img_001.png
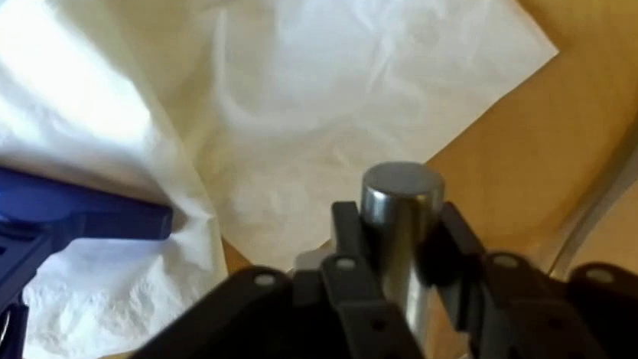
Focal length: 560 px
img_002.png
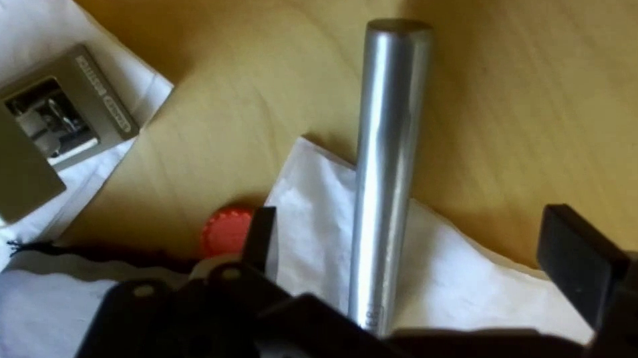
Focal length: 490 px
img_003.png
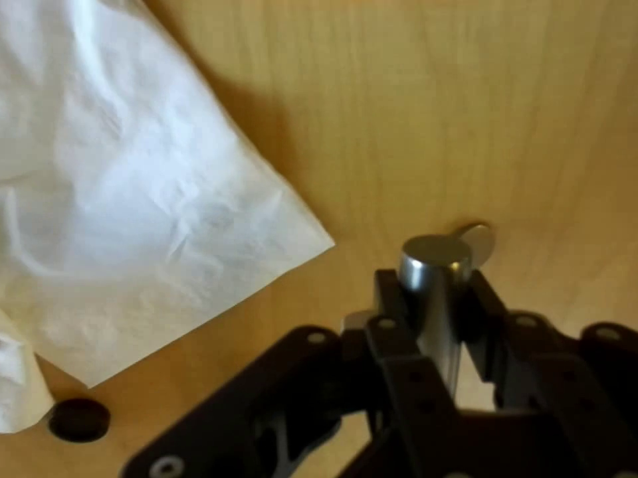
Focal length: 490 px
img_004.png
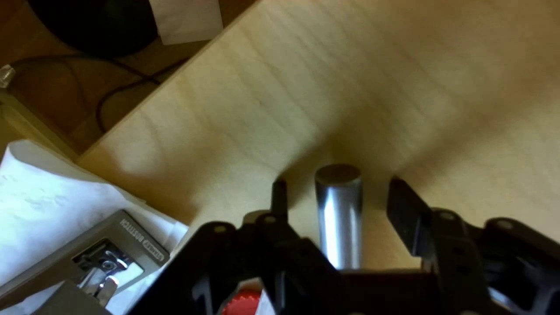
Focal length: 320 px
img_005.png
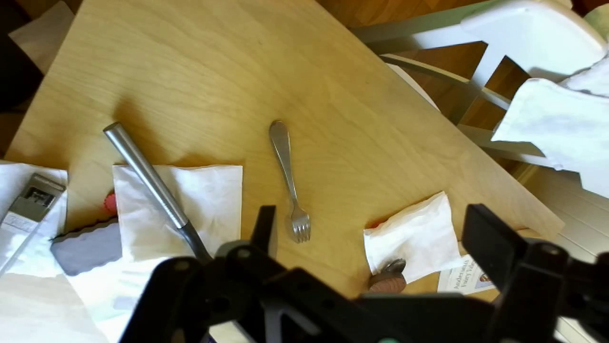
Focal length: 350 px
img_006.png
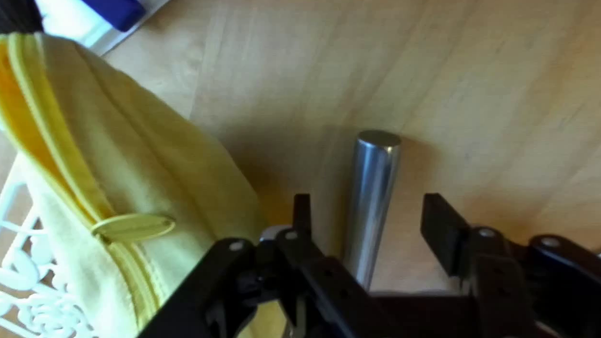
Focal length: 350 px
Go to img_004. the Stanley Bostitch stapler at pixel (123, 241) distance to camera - 164 millimetres
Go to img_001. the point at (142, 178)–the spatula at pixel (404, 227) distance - 142 millimetres
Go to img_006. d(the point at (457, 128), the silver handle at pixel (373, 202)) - 54 millimetres
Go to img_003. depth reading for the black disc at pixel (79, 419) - 284 millimetres
